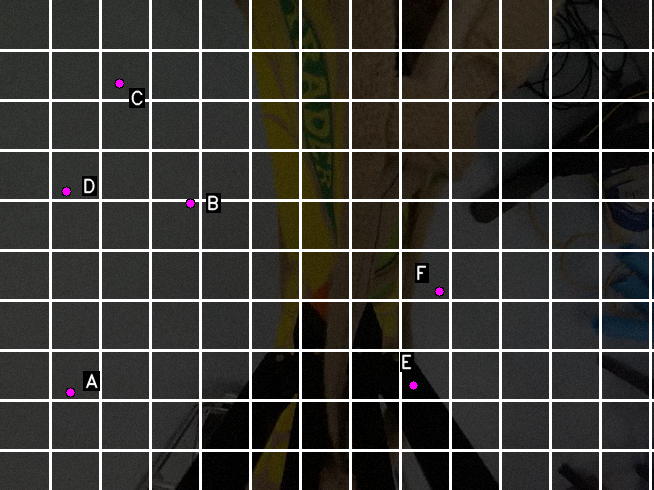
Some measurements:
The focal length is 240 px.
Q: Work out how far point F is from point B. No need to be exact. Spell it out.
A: seven hundred thirty-eight millimetres
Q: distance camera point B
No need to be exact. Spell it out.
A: six hundred fifty-five millimetres
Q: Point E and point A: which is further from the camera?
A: point A
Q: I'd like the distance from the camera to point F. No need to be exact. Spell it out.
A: seven hundred thirteen millimetres
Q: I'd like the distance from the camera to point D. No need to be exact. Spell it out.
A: six hundred thirty-nine millimetres
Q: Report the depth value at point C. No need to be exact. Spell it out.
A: six hundred three millimetres
